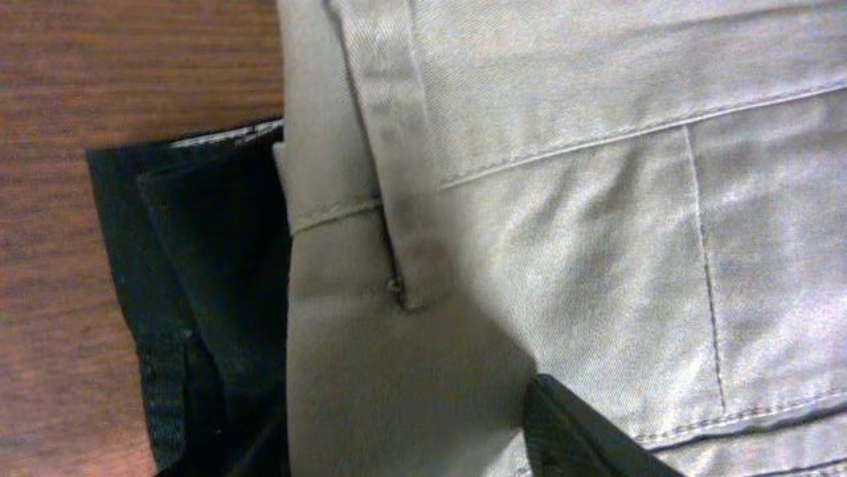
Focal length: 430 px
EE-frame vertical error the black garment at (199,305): 2 centimeters up
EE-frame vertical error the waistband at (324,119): 6 centimeters up
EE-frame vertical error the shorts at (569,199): 4 centimeters up
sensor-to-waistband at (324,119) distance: 8 centimeters
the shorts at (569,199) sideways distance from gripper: 3 centimeters to the right
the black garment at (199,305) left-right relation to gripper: left
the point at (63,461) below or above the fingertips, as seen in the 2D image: below
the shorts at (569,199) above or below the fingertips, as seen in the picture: above
